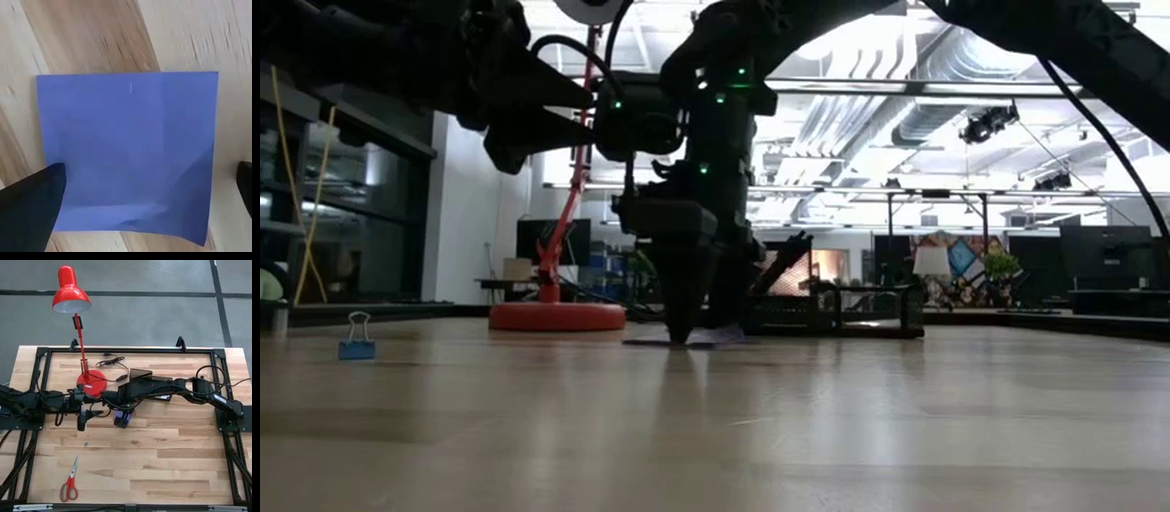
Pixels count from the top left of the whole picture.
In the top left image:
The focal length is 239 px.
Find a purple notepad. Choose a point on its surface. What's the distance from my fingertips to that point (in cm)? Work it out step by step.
Where the fingertips would meet: pixel (155, 173), depth ≈ 10.9 cm
Purple notepad: pixel (127, 149), depth ≈ 9.7 cm
Forward = object depth - fingertip depth = 9.7 - 10.9 = -1.2 cm
Right of the fingertips ≈ -1.2 cm
Down from the fingertips ≈ -1.2 cm
Total distance = √(forward² + right² + down²) = √((-1.2)² + (-1.2)² + (-1.2)²) = 2.1 cm
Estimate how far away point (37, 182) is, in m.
0.08
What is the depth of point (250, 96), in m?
0.09
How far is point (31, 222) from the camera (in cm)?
7.8
